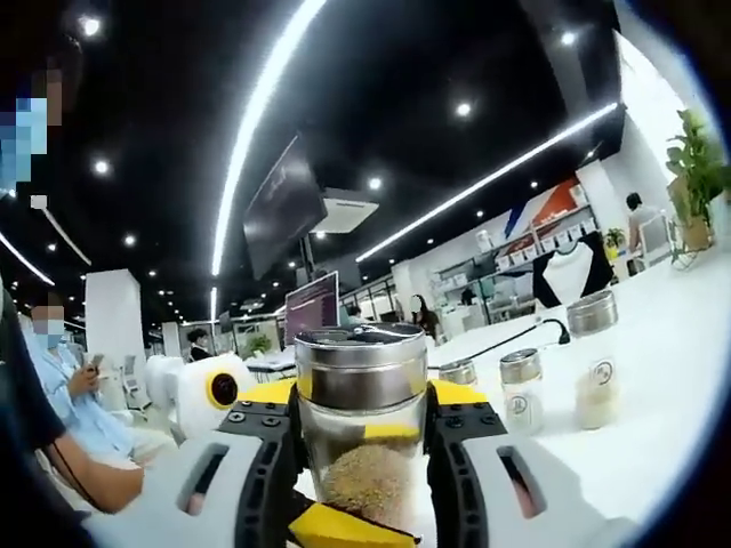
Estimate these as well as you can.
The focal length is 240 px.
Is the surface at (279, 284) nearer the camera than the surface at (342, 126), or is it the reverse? the surface at (342, 126)
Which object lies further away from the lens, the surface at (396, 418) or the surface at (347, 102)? the surface at (347, 102)
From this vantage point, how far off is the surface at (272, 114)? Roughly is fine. roughly 1.9 m
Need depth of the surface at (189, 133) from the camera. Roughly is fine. roughly 1.6 m
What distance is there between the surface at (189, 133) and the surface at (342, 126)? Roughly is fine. roughly 1.6 m
